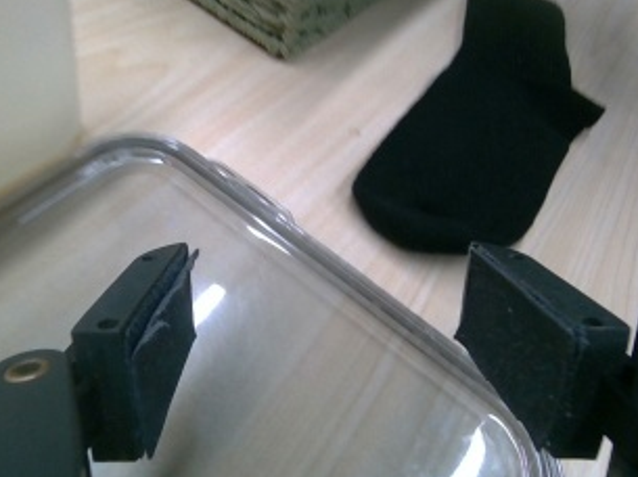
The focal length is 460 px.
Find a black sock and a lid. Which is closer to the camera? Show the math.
Black sock: pixel (459, 172), depth ≈ 21.1 cm
Lid: pixel (331, 404), depth ≈ 14.7 cm
Depths: 14.7 < 21.1
Closer to the camera: lid
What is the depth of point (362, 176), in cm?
19.5
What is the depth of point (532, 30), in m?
0.299
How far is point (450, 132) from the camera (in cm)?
22.7
